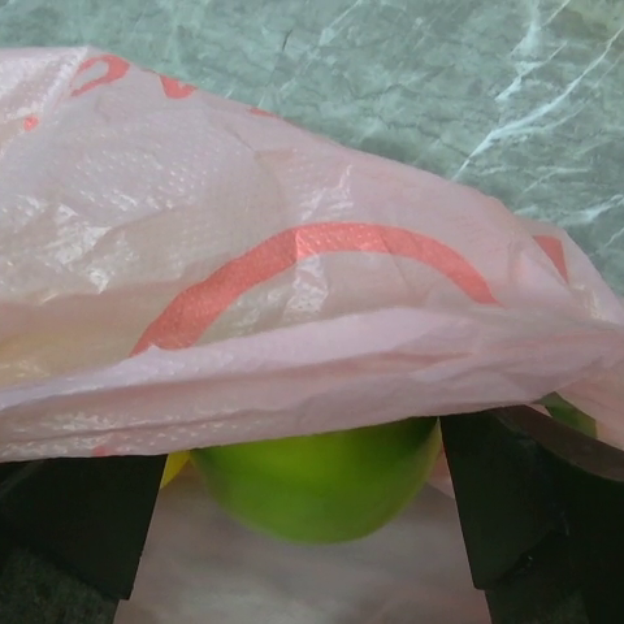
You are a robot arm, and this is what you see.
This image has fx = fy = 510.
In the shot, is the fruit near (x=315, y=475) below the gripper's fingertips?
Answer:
Yes
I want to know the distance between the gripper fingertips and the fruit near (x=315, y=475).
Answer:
About 1.7 in
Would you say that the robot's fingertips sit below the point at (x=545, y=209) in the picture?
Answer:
Yes
